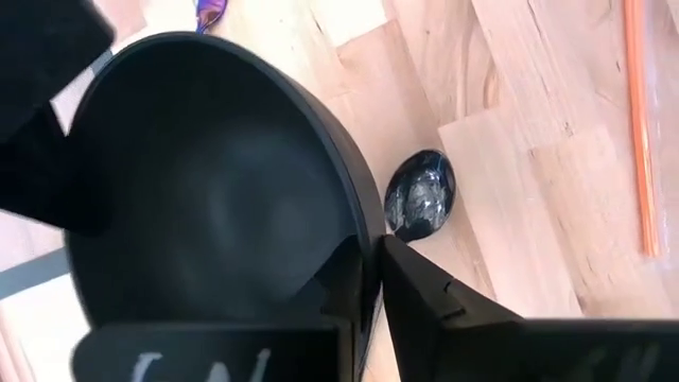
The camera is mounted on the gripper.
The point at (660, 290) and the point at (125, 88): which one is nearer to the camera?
the point at (125, 88)
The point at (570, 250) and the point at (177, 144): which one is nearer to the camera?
the point at (177, 144)
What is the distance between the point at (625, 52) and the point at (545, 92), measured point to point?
4.7 cm
